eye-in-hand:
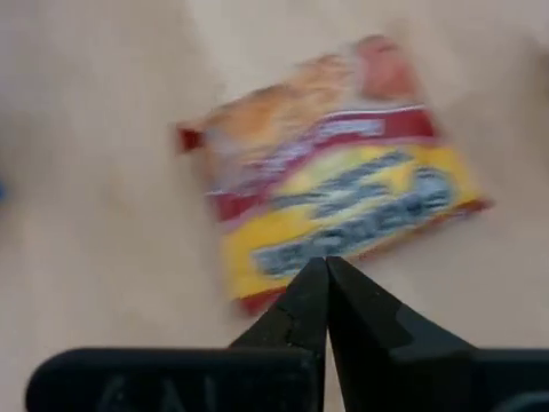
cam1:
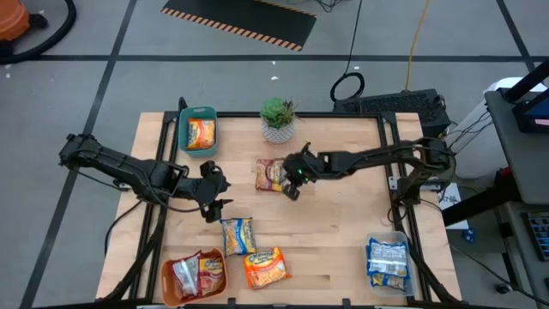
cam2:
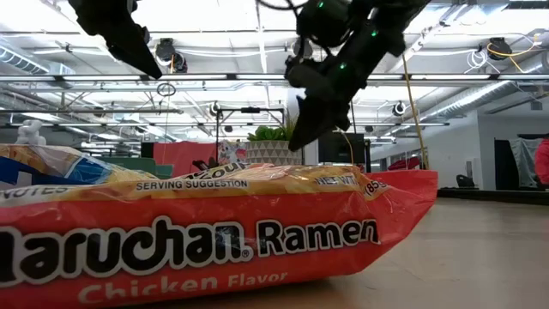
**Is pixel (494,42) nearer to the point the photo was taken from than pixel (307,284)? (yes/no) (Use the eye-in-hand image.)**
No.

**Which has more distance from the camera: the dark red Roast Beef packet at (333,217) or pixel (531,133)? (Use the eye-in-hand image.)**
It would be pixel (531,133).

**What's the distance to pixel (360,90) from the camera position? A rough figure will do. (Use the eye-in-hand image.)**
The camera is 177 mm from pixel (360,90).

